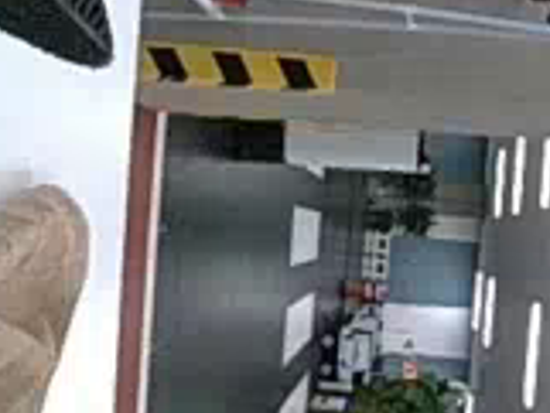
[INFO] depth reading for the spot at pixel (189, 83) (meters): 2.30
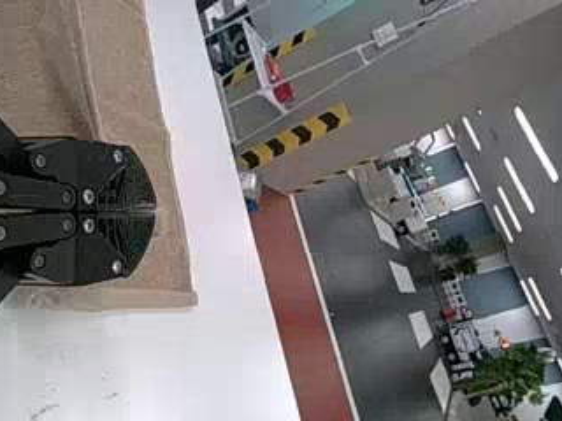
[INFO] depth reading for the spot at pixel (322, 48) (meters): 2.38
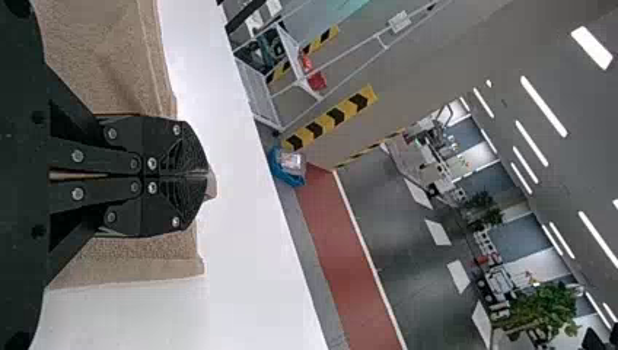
[INFO] depth reading for the spot at pixel (277, 315) (meters): 0.34
